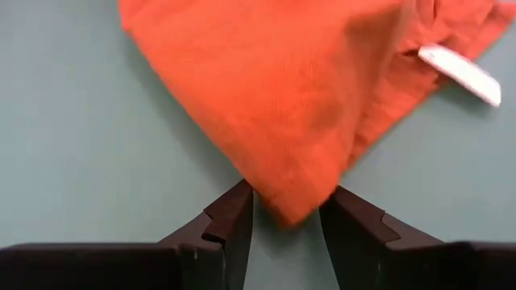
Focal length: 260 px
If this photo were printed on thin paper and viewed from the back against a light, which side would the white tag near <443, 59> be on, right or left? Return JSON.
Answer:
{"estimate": "left"}
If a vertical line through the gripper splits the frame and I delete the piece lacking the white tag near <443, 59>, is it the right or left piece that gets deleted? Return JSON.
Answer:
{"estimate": "left"}
